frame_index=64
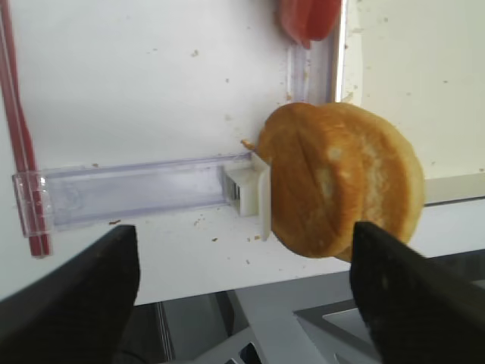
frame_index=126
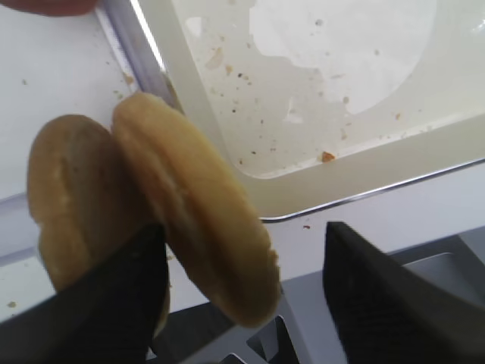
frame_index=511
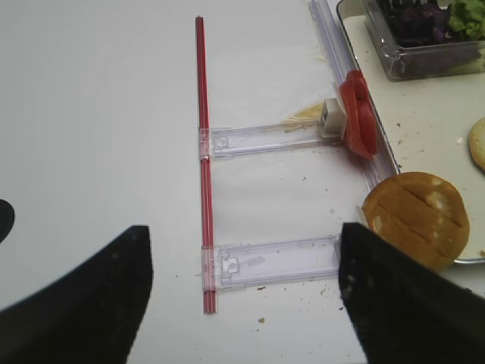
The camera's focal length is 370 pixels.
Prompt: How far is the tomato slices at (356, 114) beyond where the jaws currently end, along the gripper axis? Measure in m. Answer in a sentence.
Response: For the fingertips to be even with the tomato slices at (356, 114), the arm must advance 0.238 metres.

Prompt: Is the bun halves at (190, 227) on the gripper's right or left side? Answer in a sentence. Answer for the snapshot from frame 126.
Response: The side of the gripper that the bun halves at (190, 227) is on is the left.

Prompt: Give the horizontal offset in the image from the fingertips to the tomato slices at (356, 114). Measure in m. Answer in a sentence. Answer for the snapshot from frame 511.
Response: For the fingers to line up with the tomato slices at (356, 114), the hand should shift 0.107 metres to the right.

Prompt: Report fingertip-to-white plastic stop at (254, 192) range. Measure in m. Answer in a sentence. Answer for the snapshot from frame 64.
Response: The straight-line distance between the gripper tips and the white plastic stop at (254, 192) is 0.090 metres.

